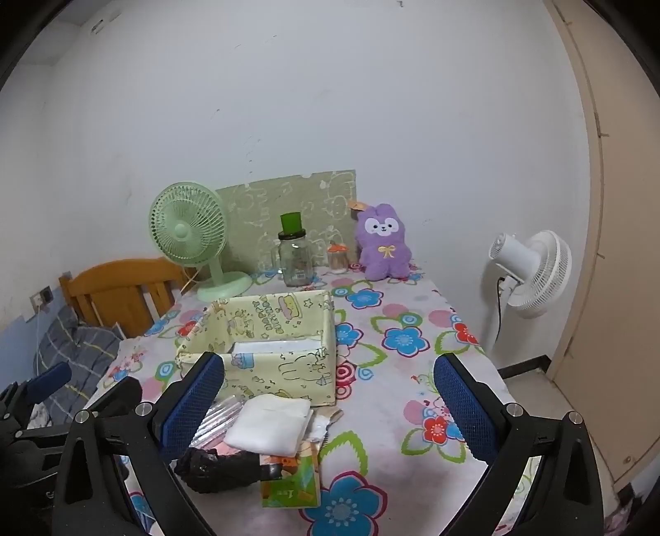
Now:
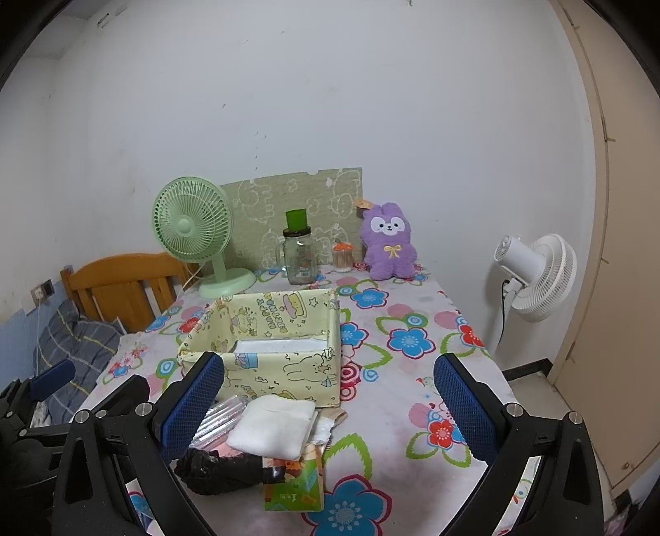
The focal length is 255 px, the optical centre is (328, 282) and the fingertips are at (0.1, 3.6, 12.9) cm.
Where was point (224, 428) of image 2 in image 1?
[222, 427]
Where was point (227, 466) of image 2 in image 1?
[226, 464]
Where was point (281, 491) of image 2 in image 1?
[278, 488]
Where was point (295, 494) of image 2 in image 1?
[292, 490]
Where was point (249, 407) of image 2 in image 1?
[246, 406]
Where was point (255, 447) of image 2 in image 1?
[252, 445]
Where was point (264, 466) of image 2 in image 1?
[261, 463]
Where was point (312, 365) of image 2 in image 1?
[307, 364]
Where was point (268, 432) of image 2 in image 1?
[264, 430]
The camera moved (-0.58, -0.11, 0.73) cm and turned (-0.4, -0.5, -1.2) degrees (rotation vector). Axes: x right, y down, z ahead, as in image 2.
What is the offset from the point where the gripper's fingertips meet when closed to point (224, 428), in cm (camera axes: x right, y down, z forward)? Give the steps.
In image 1: (222, 427)
Lens distortion: too large to triangulate
Depth by eye ≈ 24.0 cm
Right of the camera ≈ -11.9 cm
Down from the camera ≈ 16.8 cm
Offset = (right, down, depth) − fingertips = (-11.9, 16.8, 24.0) − (0.1, 3.6, 12.9) = (-12.0, 13.2, 11.1) cm
Is that point where the fingertips would close? no
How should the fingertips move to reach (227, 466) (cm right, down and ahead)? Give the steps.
In image 1: (226, 464)
Lens distortion: too large to triangulate
Depth by eye ≈ 18.2 cm
Right of the camera ≈ -9.6 cm
Down from the camera ≈ 17.6 cm
Offset = (right, down, depth) − fingertips = (-9.6, 17.6, 18.2) − (0.1, 3.6, 12.9) = (-9.7, 14.0, 5.3) cm
Is that point where the fingertips would close? no
